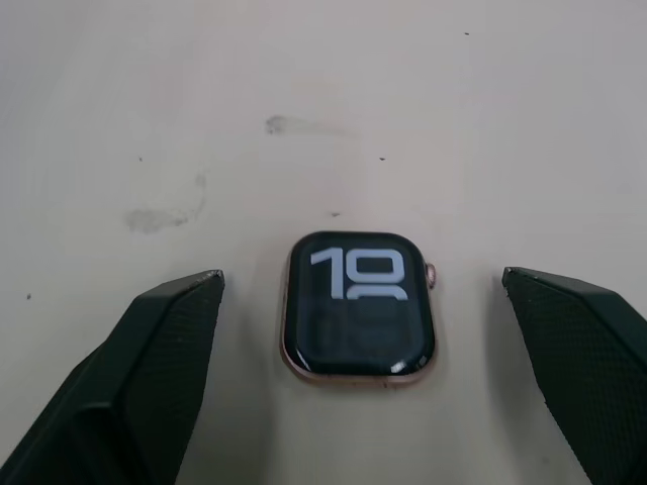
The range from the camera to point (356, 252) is 101 mm.
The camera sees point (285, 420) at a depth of 86 mm.
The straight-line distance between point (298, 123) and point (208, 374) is 87 mm.
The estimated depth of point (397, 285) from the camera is 96 mm.
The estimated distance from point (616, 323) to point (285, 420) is 66 mm.
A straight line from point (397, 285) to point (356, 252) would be 13 mm long.
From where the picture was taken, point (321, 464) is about 82 mm away.
